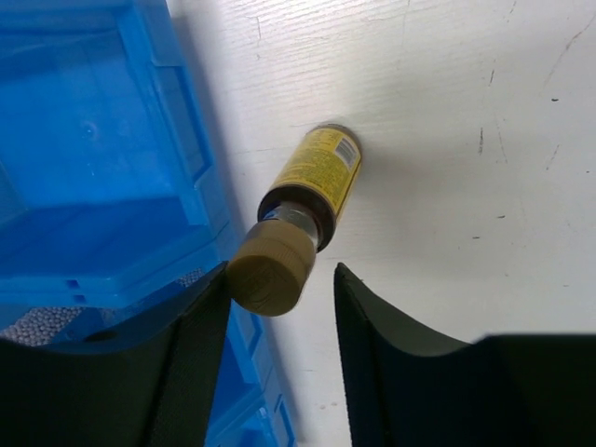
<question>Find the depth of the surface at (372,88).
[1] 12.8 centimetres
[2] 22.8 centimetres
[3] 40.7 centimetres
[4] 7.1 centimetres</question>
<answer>[2]</answer>
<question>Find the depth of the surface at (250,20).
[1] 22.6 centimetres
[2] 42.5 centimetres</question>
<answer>[1]</answer>
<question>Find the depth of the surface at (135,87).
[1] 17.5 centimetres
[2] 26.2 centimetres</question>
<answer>[2]</answer>
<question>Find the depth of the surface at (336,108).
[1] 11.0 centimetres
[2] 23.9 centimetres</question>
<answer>[2]</answer>
